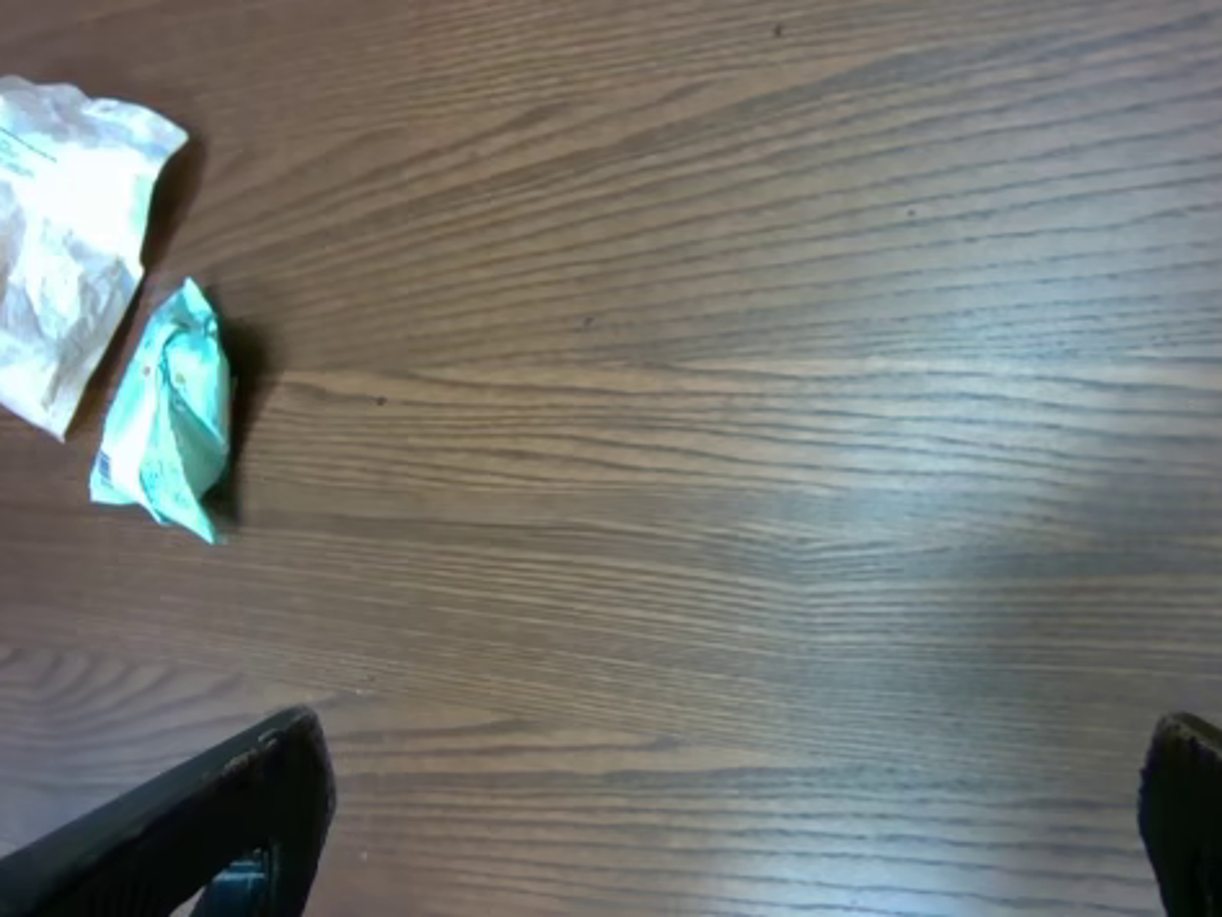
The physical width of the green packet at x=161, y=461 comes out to 5 cm.
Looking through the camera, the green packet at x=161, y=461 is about 42 cm away.
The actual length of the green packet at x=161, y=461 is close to 12 cm.
